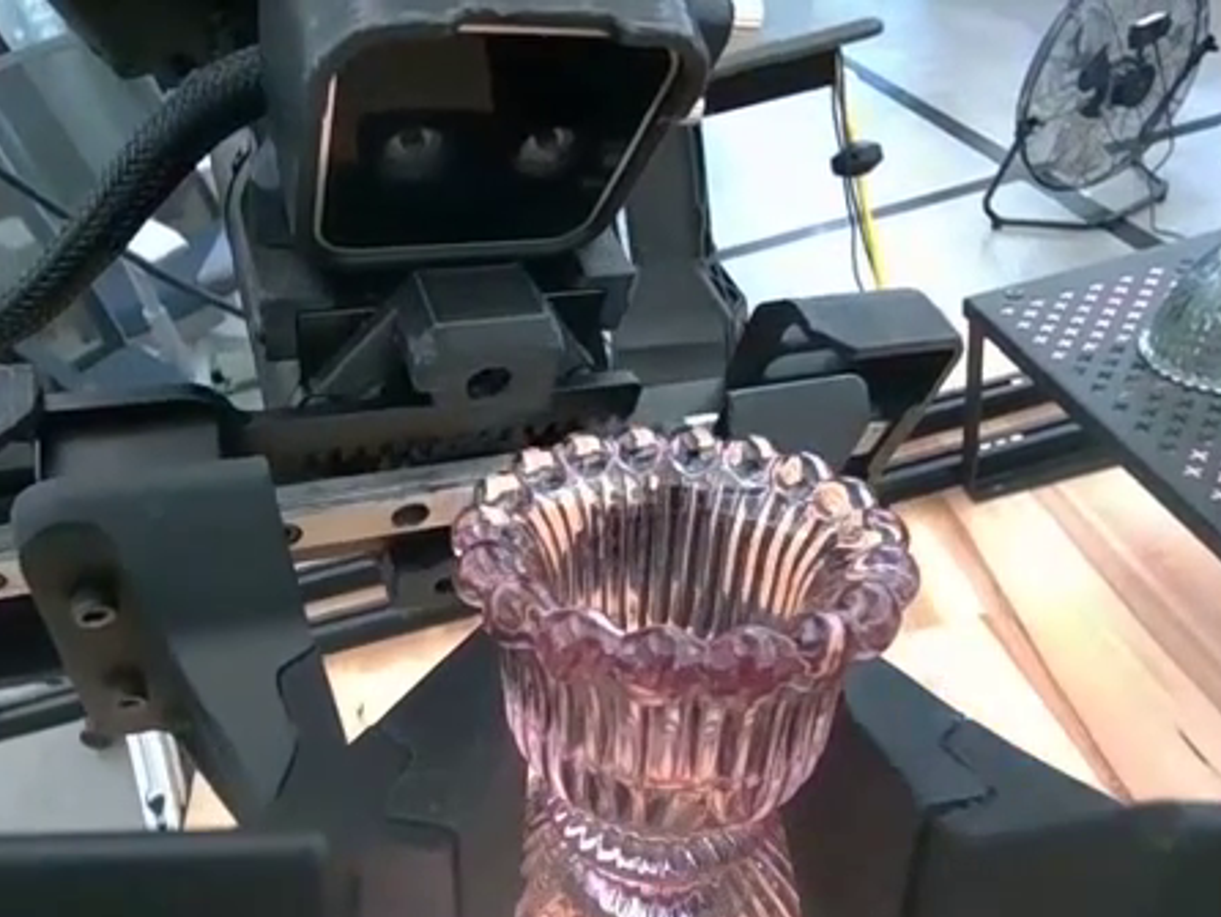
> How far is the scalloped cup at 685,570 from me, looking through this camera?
About 8.8 centimetres.
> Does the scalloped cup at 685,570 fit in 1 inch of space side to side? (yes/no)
no
